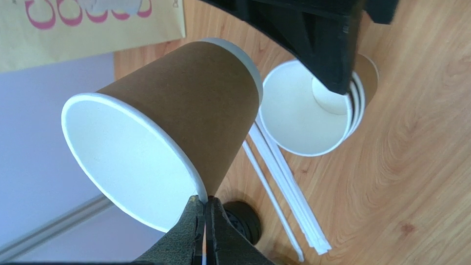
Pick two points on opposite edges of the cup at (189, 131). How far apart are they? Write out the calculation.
Real span ≈ 10.8 cm
Endpoints: (90, 177), (261, 98)
Span in the image = sqrt((261 - 90)^2 + (177 - 98)^2) = 188 px
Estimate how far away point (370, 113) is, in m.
0.357
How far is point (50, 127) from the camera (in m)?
0.622
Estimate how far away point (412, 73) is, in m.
0.314
